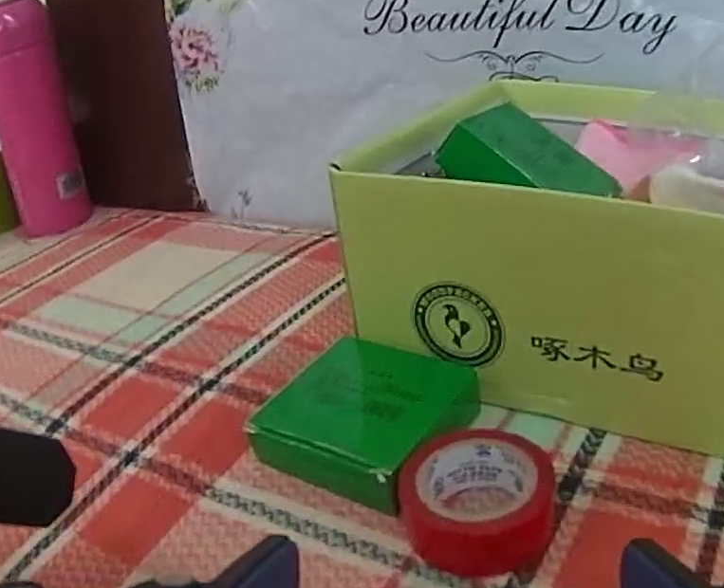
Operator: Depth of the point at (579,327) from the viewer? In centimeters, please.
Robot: Approximately 22.0 cm.
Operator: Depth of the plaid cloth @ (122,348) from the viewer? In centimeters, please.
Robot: Approximately 33.2 cm.
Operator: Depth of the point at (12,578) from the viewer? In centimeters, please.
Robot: Approximately 20.7 cm.
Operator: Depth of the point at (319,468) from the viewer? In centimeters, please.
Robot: Approximately 22.4 cm.
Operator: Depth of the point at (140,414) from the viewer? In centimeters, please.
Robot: Approximately 28.0 cm.
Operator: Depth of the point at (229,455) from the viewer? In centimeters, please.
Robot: Approximately 25.1 cm.
